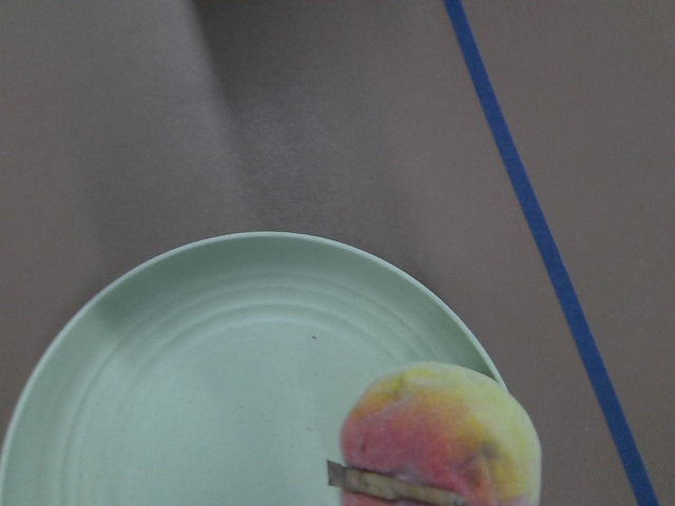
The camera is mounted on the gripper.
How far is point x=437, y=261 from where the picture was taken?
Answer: About 25.7 cm
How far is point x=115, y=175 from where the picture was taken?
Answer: About 26.3 cm
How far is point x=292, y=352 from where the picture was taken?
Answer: About 24.1 cm
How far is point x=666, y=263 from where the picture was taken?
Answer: About 26.0 cm
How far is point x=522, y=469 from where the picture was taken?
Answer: About 16.6 cm
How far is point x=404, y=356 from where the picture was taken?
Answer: About 23.7 cm
